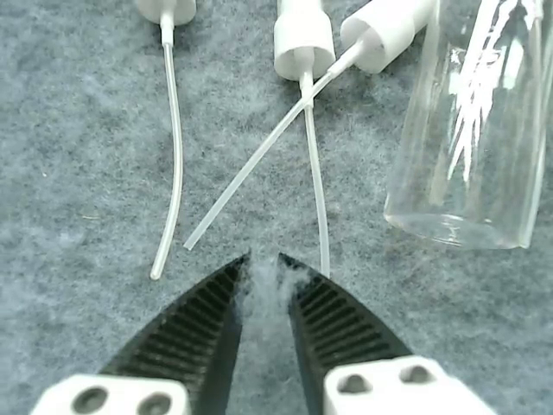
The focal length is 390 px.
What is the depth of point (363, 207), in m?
0.149
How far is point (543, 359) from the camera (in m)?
0.137
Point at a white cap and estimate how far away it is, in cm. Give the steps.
Location: (302, 26)
Edge pixels: (274, 40), (332, 40)
Span in the image = 332 - 274 = 58 px
Physical span ≈ 2.2 cm
Distance = focal length * physical span / span in the image = 390 * 2.2 / 58 = 14.8 cm
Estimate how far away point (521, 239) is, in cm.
14.1
